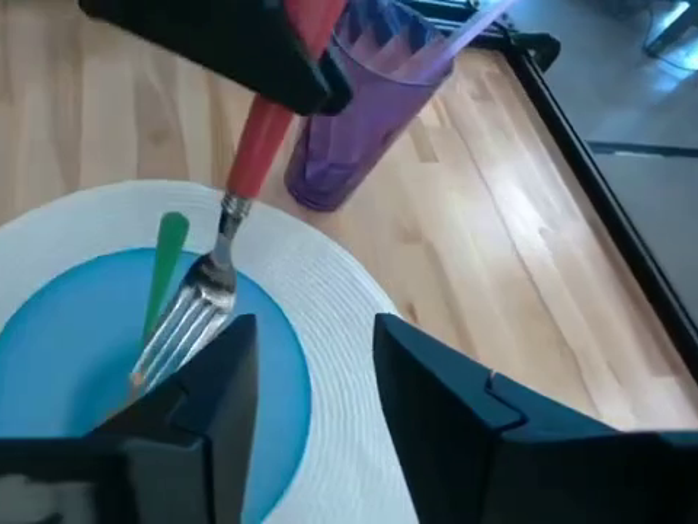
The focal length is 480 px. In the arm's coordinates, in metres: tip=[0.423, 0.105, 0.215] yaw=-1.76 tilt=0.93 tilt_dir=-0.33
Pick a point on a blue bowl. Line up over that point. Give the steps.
Blue bowl: at (96, 350)
Going straight down, the gripper lands at: (229, 475)
Gap right in the picture ≈ -0.091 m
Gap up in the picture ≈ 0.068 m
Picture right, in the arm's axes = (cos(yaw), sin(yaw)) = (cos(-1.76), sin(-1.76)) = (-0.188, -0.982)
Picture up, in the arm's axes = (-sin(yaw), cos(yaw)) = (0.982, -0.188)
Move = gap right * picture right + gap up * picture up = -0.091 * (-0.188, -0.982) + 0.068 * (0.982, -0.188) = (0.084, 0.077) m
Goal = tip + move = (0.423, 0.105) + (0.084, 0.077) = (0.507, 0.182) m
Length of the move = sqrt(0.084^2 + 0.077^2) = 0.114 m
Lined up to begin with (within 0.02 m)? 0.114 >= 0.02, so no
